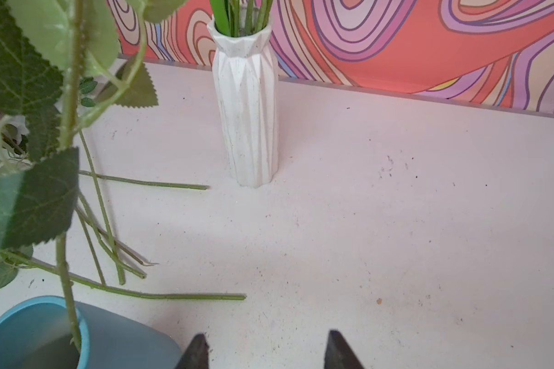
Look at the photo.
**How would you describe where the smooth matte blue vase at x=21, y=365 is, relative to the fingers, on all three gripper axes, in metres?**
left: 0.170 metres, down: 0.119 metres and forward: 0.072 metres

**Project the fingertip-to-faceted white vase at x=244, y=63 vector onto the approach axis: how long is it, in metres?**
0.295 metres

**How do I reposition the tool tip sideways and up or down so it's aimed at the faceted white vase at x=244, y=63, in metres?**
left: 0.026 metres and up: 0.038 metres

